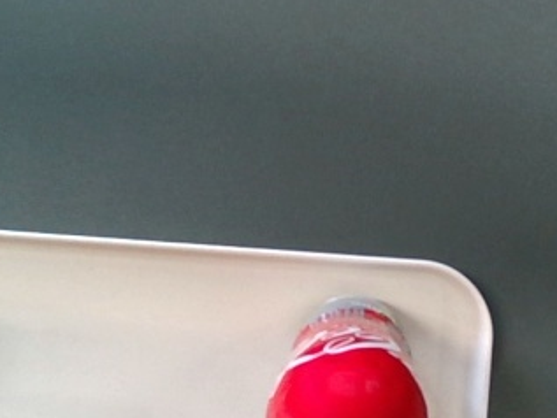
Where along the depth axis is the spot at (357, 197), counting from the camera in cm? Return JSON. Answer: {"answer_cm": 33.0}
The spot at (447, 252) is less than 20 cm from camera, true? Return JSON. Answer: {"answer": false}
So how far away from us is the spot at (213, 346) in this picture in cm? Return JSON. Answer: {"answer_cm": 33.0}
